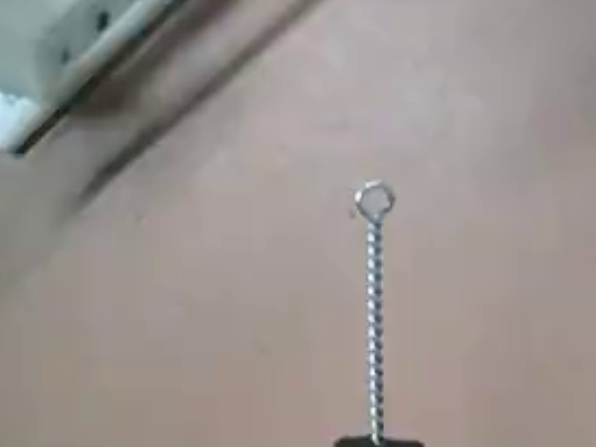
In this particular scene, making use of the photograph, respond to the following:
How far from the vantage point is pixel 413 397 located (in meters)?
0.279

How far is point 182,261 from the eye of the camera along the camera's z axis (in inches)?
13.78

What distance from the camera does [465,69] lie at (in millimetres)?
276

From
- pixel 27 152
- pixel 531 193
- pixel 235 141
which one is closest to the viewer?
pixel 531 193

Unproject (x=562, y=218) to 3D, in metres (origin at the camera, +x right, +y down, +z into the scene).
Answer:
(0.080, -0.002, 0.251)

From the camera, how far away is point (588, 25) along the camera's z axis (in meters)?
0.250

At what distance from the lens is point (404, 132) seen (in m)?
0.290

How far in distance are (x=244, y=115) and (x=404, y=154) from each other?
0.252 ft

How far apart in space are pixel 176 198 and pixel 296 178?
6.2 cm

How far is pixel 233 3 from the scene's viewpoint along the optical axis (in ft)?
1.134

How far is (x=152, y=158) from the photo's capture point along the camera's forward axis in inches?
14.44

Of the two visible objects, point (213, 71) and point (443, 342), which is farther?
point (213, 71)

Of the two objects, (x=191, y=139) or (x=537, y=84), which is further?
(x=191, y=139)

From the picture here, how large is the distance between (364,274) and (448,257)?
0.109ft

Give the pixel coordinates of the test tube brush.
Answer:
(371, 310)

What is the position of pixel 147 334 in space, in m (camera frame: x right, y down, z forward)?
(-0.059, 0.044, 0.359)

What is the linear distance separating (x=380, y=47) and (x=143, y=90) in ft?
0.397

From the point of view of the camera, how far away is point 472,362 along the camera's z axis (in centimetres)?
26.6
